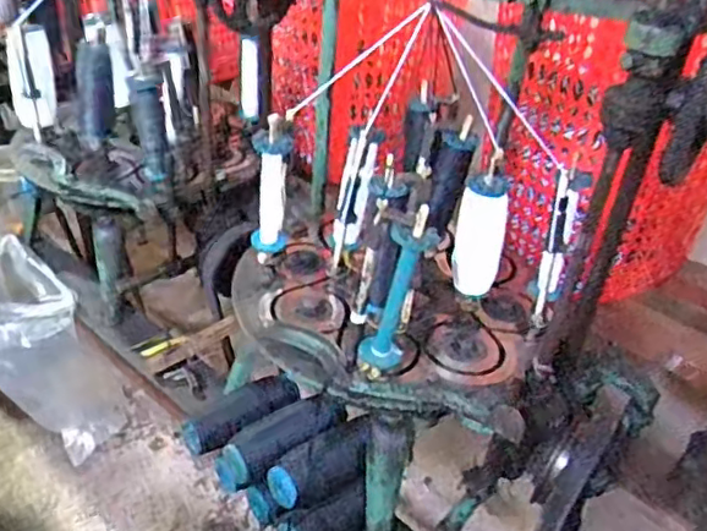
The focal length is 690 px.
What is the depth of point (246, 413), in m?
0.877
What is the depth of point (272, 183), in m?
0.839
